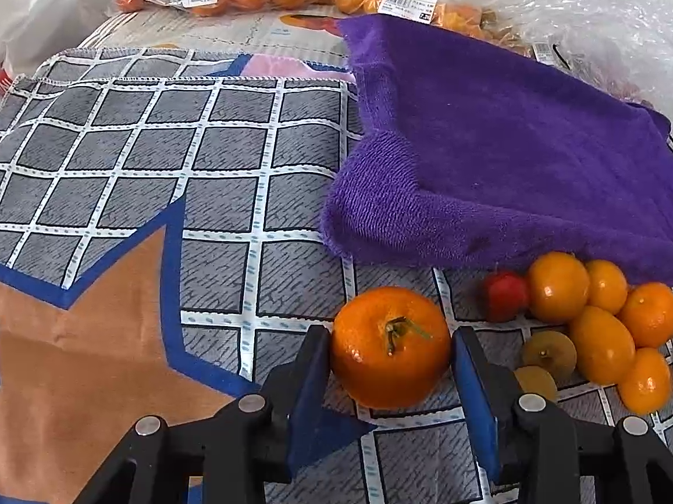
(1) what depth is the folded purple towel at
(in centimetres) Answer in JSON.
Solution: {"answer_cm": 23.5}
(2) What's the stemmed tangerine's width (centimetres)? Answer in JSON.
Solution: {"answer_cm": 3.7}
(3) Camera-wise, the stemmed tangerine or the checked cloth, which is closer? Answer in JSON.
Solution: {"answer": "stemmed tangerine"}
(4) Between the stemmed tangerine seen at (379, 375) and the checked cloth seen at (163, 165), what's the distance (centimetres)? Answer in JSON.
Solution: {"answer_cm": 14.7}
